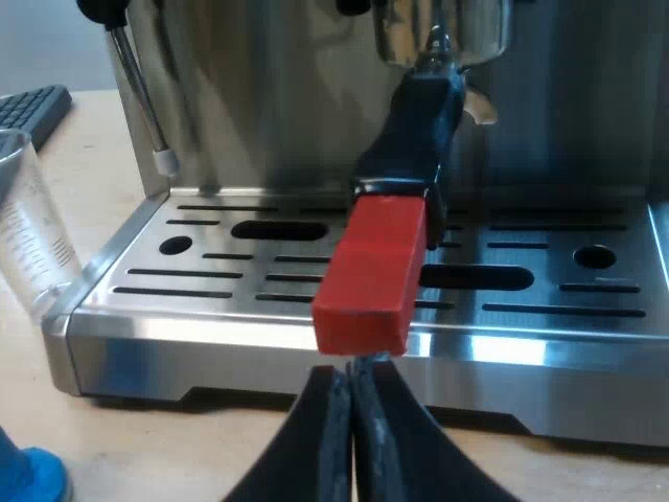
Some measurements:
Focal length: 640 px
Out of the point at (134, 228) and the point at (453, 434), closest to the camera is the point at (453, 434).
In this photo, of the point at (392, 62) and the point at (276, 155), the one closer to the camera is the point at (392, 62).
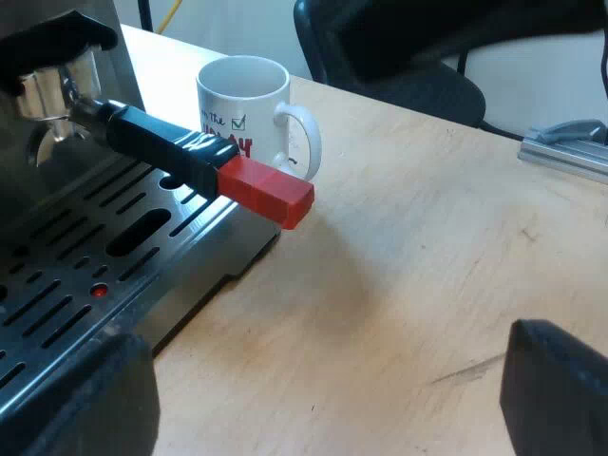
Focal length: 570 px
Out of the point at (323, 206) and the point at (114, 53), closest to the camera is the point at (114, 53).
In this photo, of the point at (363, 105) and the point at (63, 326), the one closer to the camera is the point at (63, 326).
